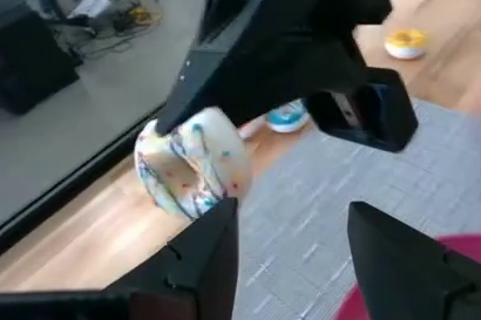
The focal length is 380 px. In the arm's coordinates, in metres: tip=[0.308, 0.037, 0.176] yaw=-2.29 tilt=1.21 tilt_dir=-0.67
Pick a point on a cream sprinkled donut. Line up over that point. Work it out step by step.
Cream sprinkled donut: at (192, 161)
Going straight down, the gripper lands: below the image
Error right in the image ≈ -0.036 m
Error up in the image ≈ 0.031 m
Image right, in the arm's axes = (cos(yaw), sin(yaw)) = (cos(-2.29), sin(-2.29)) = (-0.659, -0.752)
Image up, in the arm's axes = (-sin(yaw), cos(yaw)) = (0.752, -0.659)
Move = error right * image right + error up * image up = -0.036 * (-0.659, -0.752) + 0.031 * (0.752, -0.659) = (0.047, 0.007) m
Goal = tip + move = (0.308, 0.037) + (0.047, 0.007) = (0.355, 0.044) m
Length of the move = sqrt(0.047^2 + 0.007^2) = 0.048 m
Lined up to begin with (within 0.02 m)? 0.048 >= 0.02, so no
